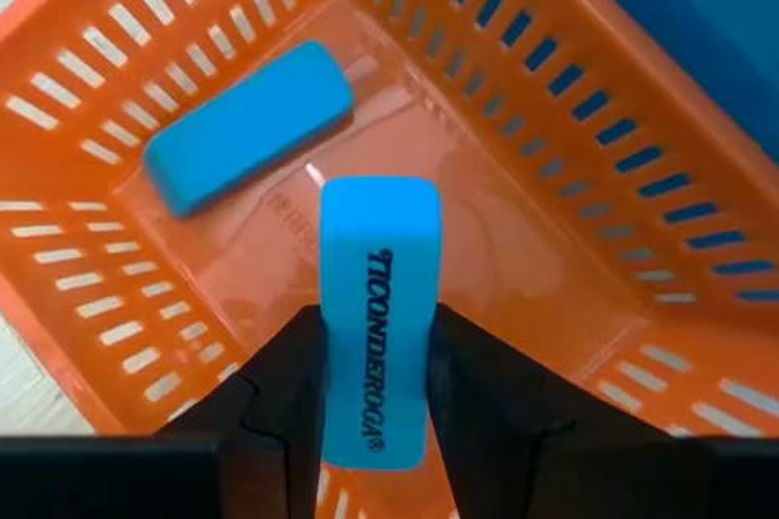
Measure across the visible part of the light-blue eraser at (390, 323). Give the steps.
True size ≈ 1.8 cm
Endpoints: (325, 323), (430, 323)
Size in pixels = 430 - 325 = 105 px
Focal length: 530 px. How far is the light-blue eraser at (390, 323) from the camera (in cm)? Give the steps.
Depth = focal length * true size / size in pixels = 530 * 1.8 / 105 = 9.1 cm
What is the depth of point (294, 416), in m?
0.065
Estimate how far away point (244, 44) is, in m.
0.140
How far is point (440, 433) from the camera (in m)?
0.093
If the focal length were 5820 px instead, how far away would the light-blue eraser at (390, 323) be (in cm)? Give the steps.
Depth = focal length * true size / size in pixels = 5820 * 1.8 / 105 = 99.8 cm
